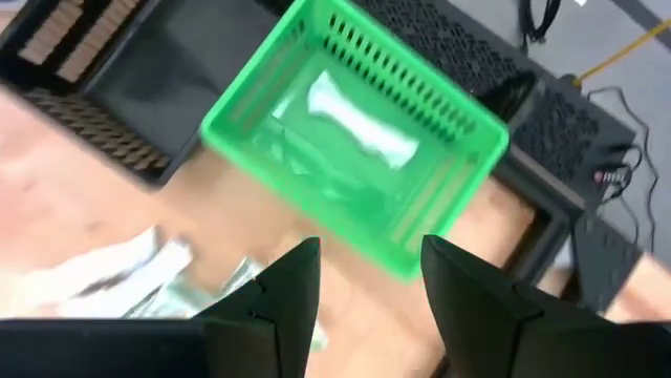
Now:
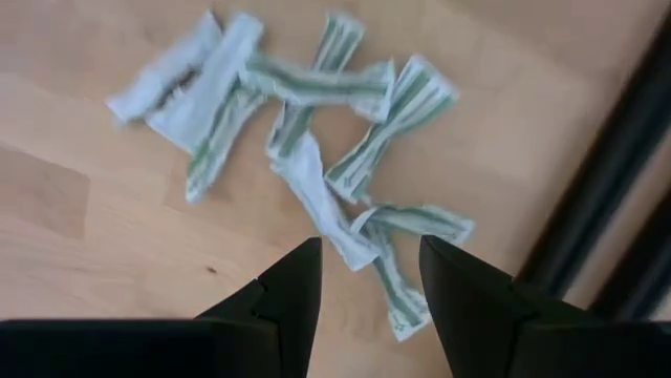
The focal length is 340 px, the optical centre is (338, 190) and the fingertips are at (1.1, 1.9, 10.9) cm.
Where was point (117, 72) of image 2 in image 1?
[50, 254]
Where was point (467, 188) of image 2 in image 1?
out of view
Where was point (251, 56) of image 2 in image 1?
[174, 279]
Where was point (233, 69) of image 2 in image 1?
[156, 282]
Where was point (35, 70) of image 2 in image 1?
out of view
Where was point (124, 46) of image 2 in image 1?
[64, 233]
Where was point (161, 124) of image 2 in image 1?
[74, 310]
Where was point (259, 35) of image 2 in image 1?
[185, 265]
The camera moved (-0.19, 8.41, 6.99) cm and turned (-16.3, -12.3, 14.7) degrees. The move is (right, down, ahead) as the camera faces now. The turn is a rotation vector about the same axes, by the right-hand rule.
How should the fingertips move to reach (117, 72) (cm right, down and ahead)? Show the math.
Match in image 1: (50, 254)
Lens distortion: small
Corrected for the turn = (50, 254) rotated by (16.3, 12.3, -14.7) degrees = (174, 206)
Parallax in y = 206 - 72 = 134 px
Pixels from centre = 206 - 190 = 16 px
Depth = (focal length * move down - pixels from centre * move ahead) / parallax = (340 * 8.41 - 16 * 6.99) / 134 = (2859.4 - 111.84) / 134 = 2747.56 / 134 = 20.5 cm
Right of the camera ~ -13.5 cm
Down from the camera ~ -7.2 cm
Offset = (right, down, depth) - fingertips = (-13.5, -7.2, 20.5) - (1.1, 1.9, 10.9) = (-14.6, -9.1, 9.6) cm
Is that point where the fingertips would close? no
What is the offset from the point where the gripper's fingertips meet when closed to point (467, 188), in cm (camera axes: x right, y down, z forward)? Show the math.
Match in image 1: out of view, so can't triangulate
Estimated depth ~ 20.5 cm
Right of the camera = (x - centre x) * depth / focal length = (467 - 338) * 20.5 / 340 = 7.8 cm
Down from the camera = (y - centre y) * depth / focal length = (188 - 190) * 20.5 / 340 = -0.1 cm
Offset = (right, down, depth) - fingertips = (7.8, -0.1, 20.5) - (1.1, 1.9, 10.9) = (6.7, -2.0, 9.6) cm
Is that point where the fingertips would close? no
